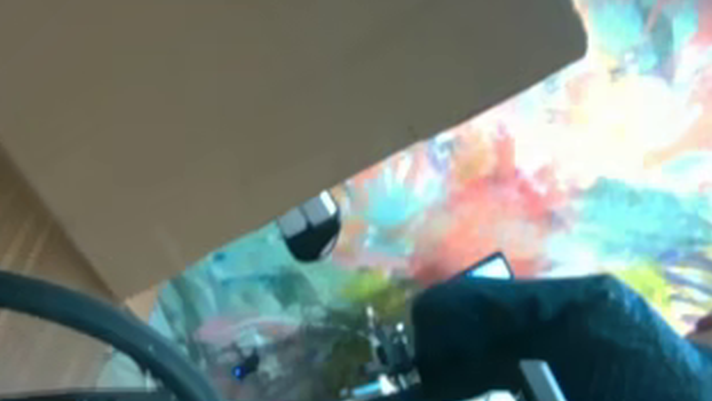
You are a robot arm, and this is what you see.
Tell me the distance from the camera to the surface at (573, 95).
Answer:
around 7.9 feet
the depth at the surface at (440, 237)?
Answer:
around 8.3 feet
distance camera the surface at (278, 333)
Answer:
around 8.6 feet
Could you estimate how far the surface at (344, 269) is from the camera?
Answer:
around 8.4 feet
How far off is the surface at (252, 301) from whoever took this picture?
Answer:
around 8.5 feet
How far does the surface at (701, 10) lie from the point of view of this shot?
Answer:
around 7.6 feet
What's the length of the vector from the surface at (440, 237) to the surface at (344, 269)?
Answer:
around 1.1 feet
